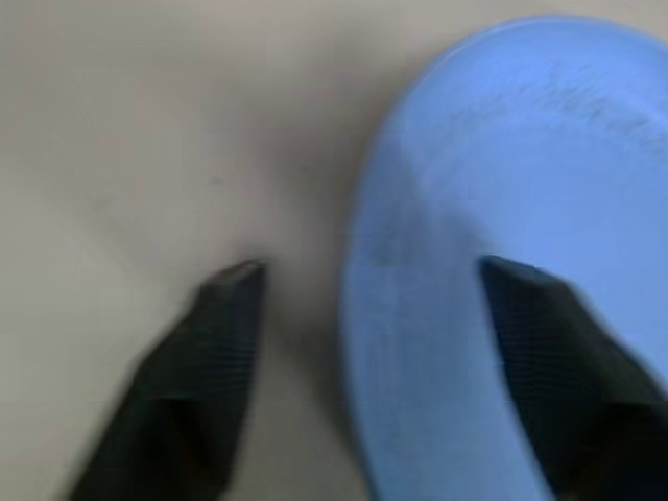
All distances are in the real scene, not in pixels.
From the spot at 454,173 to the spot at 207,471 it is 10.1 centimeters.
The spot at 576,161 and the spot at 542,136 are 1.8 centimeters apart.
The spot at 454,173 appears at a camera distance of 12.5 centimeters.
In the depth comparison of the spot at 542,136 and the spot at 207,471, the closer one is the spot at 207,471.
